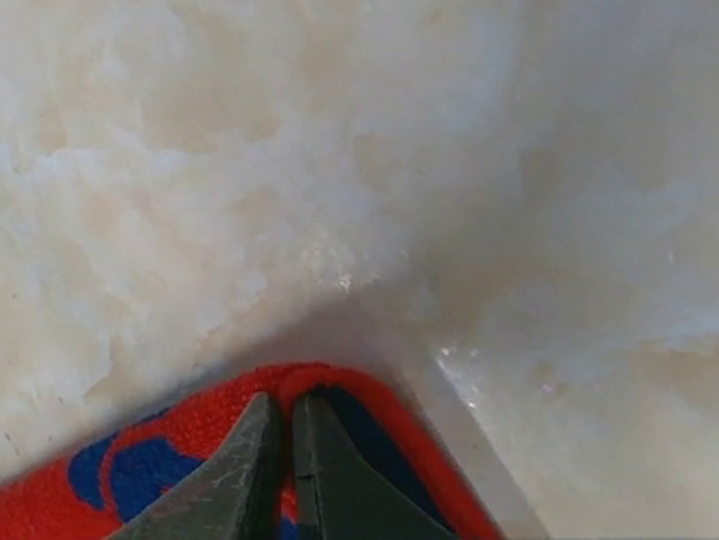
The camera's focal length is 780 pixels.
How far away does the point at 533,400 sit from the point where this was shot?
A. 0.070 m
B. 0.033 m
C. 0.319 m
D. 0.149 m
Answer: D. 0.149 m
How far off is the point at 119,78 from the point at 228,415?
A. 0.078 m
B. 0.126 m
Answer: A. 0.078 m
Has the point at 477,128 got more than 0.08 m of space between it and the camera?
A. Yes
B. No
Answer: A. Yes
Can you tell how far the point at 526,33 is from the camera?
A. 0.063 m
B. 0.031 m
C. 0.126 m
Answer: C. 0.126 m
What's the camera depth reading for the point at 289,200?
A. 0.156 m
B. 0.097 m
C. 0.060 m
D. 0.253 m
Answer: A. 0.156 m
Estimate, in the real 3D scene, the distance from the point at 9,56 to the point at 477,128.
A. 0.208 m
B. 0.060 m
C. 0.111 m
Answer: C. 0.111 m
